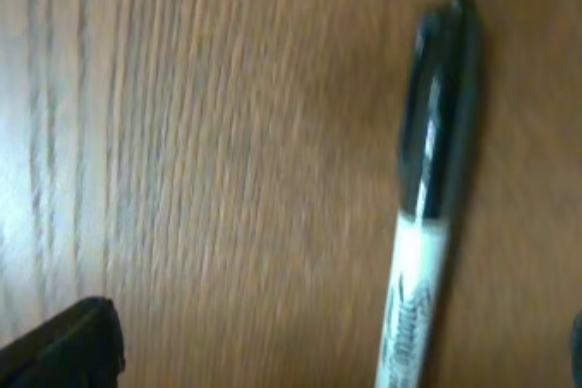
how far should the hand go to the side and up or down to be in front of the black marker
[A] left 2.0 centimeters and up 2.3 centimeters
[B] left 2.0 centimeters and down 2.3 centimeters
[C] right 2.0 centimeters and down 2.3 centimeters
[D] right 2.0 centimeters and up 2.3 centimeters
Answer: D
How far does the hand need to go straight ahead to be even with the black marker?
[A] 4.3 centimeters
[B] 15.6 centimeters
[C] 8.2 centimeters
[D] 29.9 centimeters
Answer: A
